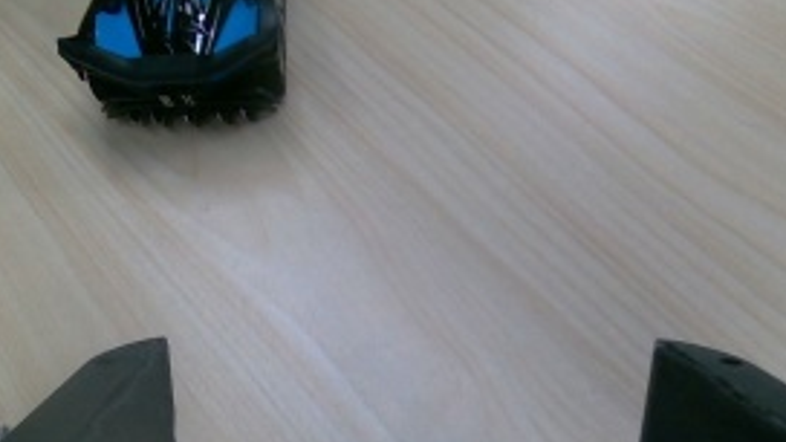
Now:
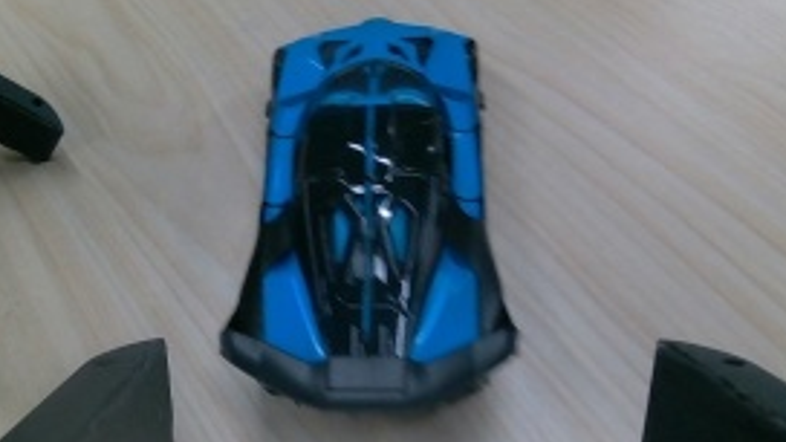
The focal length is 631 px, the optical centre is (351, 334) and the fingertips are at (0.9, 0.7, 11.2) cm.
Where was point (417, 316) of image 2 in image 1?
[212, 34]
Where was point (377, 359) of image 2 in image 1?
[178, 55]
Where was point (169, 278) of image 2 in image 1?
[32, 56]
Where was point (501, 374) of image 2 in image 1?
[294, 103]
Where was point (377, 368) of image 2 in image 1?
[177, 61]
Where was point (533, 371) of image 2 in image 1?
[317, 99]
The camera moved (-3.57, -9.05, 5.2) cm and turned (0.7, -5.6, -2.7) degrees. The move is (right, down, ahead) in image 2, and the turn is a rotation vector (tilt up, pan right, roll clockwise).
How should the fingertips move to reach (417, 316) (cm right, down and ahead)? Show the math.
Same point in image 1: (212, 34)
Lens distortion: small
Corrected for the turn = (212, 34) rotated by (-0.7, 5.6, 2.7) degrees = (290, 43)
Shift in y = 43 - 316 = -273 px
Pixels from centre = 43 - 334 = -291 px
Depth = (focal length * move down - pixels from centre * move ahead) / shift = (631 * (-9.05) - (-291) * 5.2) / (-273) = (-5710.55 - (-1513.2)) / (-273) = -4197.35 / (-273) = 15.4 cm
Right of the camera = (x - centre x) * depth / focal length = (417 - 351) * 15.4 / 631 = 1.6 cm
Down from the camera = (y - centre y) * depth / focal length = (316 - 334) * 15.4 / 631 = -0.4 cm
From the fingertips = (right, down, depth) - fingertips = (1.6, -0.4, 15.4) - (0.9, 0.7, 11.2) = (0.7, -1.1, 4.2) cm
Between the fingers? no
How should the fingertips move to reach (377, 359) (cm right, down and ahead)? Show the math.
Same point in image 1: (178, 55)
Lens distortion: small
Corrected for the turn = (178, 55) rotated by (-0.7, 5.6, 2.7) degrees = (256, 64)
Shift in y = 64 - 359 = -295 px
Pixels from centre = 64 - 334 = -270 px
Depth = (focal length * move down - pixels from centre * move ahead) / shift = (631 * (-9.05) - (-270) * 5.2) / (-295) = (-5710.55 - (-1404)) / (-295) = -4306.55 / (-295) = 14.6 cm
Right of the camera = (x - centre x) * depth / focal length = (377 - 351) * 14.6 / 631 = 0.6 cm
Down from the camera = (y - centre y) * depth / focal length = (359 - 334) * 14.6 / 631 = 0.6 cm
From the fingertips = (right, down, depth) - fingertips = (0.6, 0.6, 14.6) - (0.9, 0.7, 11.2) = (-0.3, -0.1, 3.4) cm
Between the fingers? no
